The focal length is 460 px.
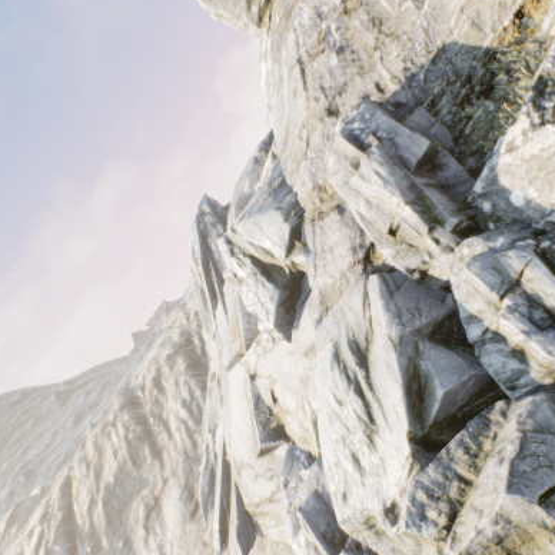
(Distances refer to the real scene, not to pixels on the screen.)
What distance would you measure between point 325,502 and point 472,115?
35.2 feet

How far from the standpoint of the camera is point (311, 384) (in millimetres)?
14603

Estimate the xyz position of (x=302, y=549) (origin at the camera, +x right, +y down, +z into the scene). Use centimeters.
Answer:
(76, 840, 1322)

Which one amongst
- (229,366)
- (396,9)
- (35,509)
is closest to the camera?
(396,9)

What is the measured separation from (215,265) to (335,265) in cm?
1115

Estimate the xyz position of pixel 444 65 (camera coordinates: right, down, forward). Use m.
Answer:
(3.50, -4.39, 10.27)

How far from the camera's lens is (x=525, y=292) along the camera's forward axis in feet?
25.5

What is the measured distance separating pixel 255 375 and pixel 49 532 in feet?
94.0

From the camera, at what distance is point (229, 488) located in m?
20.9

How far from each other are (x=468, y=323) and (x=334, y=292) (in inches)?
189

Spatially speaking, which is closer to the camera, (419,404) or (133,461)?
(419,404)

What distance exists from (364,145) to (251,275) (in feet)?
24.4

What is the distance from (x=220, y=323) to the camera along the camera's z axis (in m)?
22.4

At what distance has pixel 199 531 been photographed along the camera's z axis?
22041 mm

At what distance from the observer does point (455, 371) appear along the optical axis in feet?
28.1

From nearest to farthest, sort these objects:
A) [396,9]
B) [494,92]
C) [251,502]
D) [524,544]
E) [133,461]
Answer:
[524,544], [494,92], [396,9], [251,502], [133,461]

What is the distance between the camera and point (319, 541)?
40.1 ft

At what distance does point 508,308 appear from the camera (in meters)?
7.79

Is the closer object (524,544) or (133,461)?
(524,544)

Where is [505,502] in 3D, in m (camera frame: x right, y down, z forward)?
(2.80, 2.79, 5.40)

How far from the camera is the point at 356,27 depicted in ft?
41.0

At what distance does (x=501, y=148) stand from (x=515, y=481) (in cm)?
585

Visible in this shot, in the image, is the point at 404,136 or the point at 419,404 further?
the point at 404,136
